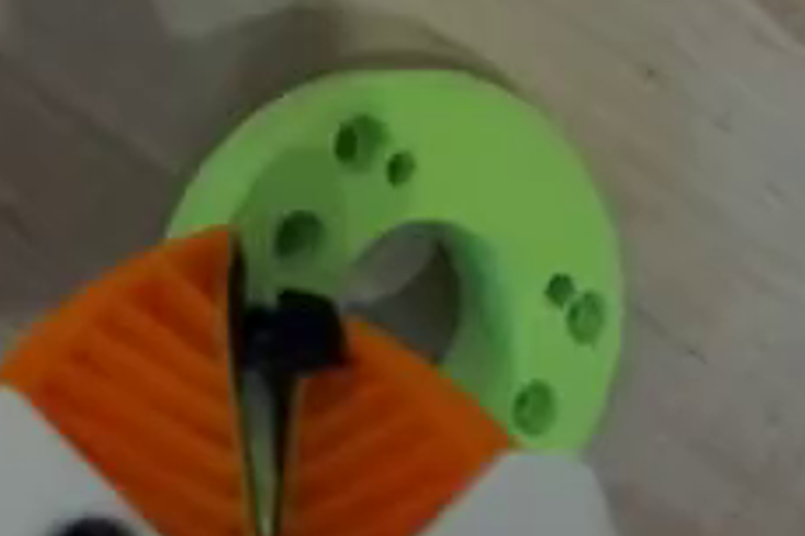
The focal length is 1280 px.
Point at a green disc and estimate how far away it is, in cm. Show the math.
Location: (379, 152)
Edge pixels: (245, 123), (622, 324)
Size in pixels = sqrt((622 - 245)^2 + (324 - 123)^2) = 427 px
True size: about 7.3 cm
Distance from the camera = focal length * true size / size in pixels = 1280 * 7.3 / 427 = 21.9 cm
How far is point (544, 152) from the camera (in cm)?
21.1
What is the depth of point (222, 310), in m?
0.182
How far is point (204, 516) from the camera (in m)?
0.156
